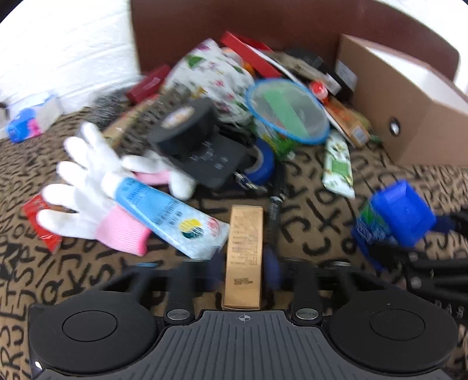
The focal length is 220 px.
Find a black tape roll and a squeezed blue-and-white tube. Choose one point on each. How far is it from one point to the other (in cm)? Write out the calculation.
Black tape roll: at (187, 126), depth ≈ 18.3 cm
Squeezed blue-and-white tube: at (173, 216), depth ≈ 18.5 cm
Difference in the image plane ≈ 8.1 cm
Depth difference = 18.5 − 18.3 = 0.2 cm
Total distance = √(difference in the image plane² + depth difference²) = √(8.1² + 0.2²) = 8.1 cm
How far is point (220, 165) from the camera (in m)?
0.188
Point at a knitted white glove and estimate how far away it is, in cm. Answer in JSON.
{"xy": [88, 190], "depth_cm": 18.8}
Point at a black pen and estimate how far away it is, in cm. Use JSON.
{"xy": [275, 202], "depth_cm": 20.6}
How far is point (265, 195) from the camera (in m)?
0.219
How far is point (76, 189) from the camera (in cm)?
18.3
